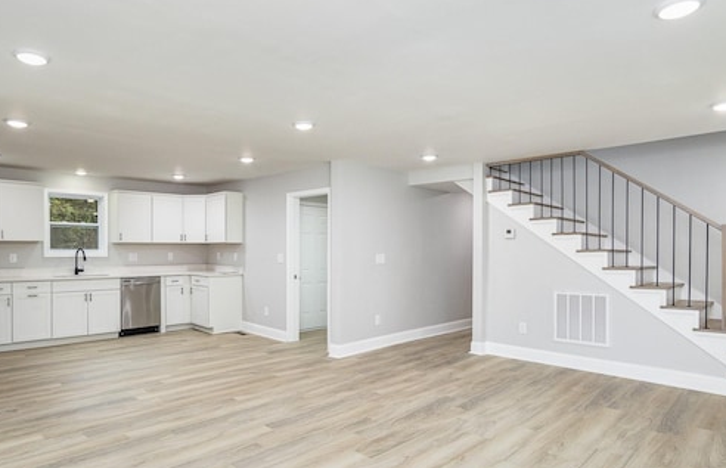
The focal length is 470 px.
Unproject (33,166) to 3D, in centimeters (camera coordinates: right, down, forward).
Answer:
(-440, -91, 593)

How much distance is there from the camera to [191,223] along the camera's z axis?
7.51 meters

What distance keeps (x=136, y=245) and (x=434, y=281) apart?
4753mm

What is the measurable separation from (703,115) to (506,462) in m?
3.21

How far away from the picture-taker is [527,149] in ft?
17.5

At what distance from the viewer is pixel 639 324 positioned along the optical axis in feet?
16.6

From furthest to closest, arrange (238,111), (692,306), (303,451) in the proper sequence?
(692,306) > (238,111) > (303,451)

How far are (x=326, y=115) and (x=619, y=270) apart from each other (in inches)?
138

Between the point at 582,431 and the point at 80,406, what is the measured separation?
156 inches

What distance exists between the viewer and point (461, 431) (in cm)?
345

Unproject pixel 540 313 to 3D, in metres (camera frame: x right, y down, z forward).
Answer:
(2.07, 0.94, 5.72)

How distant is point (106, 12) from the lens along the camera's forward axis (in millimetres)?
2083

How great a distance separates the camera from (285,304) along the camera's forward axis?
21.5 feet

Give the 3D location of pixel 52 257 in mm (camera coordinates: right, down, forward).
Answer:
(-4495, 339, 6409)

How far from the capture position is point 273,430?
132 inches

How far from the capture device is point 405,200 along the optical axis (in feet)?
22.0

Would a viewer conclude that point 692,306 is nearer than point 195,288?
Yes

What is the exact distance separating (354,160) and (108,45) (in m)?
3.62

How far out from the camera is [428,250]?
23.2 feet

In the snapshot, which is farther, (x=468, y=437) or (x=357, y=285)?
(x=357, y=285)

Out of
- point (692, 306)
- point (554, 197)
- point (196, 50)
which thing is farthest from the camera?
point (554, 197)

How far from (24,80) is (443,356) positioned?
4.97 metres

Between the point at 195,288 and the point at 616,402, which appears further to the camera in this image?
the point at 195,288
